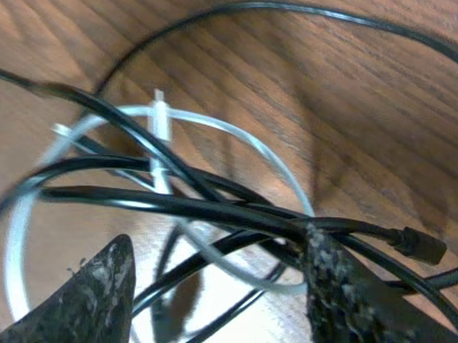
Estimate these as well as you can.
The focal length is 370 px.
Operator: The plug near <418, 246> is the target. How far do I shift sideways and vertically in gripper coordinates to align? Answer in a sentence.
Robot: Go 8.9 cm to the right and 3.6 cm down.
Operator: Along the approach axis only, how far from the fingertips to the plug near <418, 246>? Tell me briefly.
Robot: About 5.1 cm, forward only.
